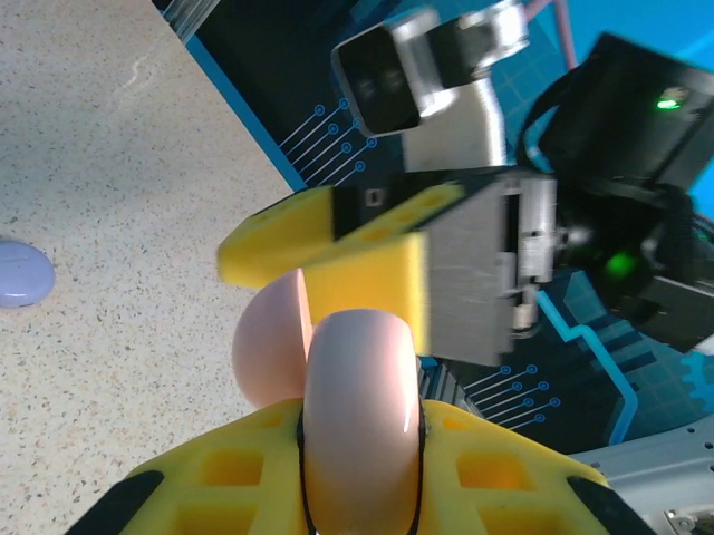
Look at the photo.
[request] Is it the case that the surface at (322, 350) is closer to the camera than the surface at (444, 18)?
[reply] Yep
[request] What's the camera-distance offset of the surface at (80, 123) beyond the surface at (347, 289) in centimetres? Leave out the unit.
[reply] 30.5
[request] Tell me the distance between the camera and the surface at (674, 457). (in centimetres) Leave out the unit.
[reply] 37.4
